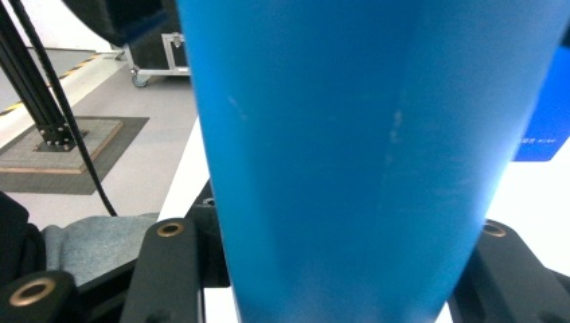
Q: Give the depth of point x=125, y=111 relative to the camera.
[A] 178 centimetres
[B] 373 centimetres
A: A
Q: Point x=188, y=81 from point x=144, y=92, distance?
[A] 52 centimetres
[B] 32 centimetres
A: B
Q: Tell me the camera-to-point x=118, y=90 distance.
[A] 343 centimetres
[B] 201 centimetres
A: B
